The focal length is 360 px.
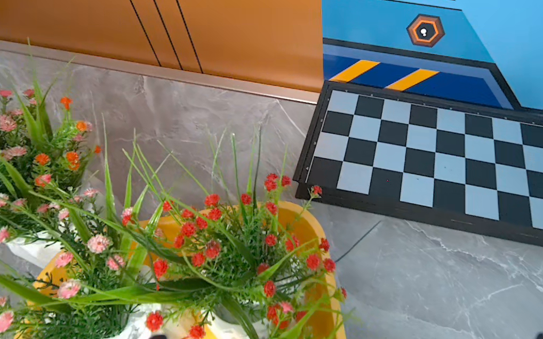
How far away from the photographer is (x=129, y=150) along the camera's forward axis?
51.7cm

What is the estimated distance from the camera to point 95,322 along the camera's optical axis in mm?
281

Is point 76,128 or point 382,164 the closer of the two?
point 76,128

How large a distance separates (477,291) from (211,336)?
10.60 inches

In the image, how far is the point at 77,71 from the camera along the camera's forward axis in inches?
24.27

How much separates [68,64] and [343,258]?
1.680ft

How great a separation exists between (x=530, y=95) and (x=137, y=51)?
0.60m

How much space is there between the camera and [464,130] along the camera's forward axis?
1.350 feet

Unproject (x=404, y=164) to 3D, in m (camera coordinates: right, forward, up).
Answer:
(0.157, 0.399, 0.005)

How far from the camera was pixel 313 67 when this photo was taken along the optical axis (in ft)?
1.72

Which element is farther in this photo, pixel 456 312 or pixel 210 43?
pixel 210 43

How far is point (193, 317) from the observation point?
25.0cm

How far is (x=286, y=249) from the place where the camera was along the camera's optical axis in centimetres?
26.2

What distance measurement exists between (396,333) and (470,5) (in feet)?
1.14

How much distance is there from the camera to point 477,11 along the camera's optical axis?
1.224 feet

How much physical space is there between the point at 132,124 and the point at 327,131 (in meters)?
0.27

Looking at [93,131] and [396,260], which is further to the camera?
[93,131]

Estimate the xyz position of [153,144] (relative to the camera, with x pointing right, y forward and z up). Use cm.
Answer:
(-14.7, 51.7, 3.3)

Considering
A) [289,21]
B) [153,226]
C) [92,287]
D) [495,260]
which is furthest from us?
[289,21]

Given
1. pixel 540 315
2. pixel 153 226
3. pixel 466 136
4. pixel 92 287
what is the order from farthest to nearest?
pixel 466 136
pixel 540 315
pixel 153 226
pixel 92 287

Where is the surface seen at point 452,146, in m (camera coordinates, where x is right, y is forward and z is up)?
(0.221, 0.402, 0.026)

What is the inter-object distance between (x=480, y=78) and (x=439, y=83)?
0.182ft

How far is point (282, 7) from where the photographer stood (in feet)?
1.53
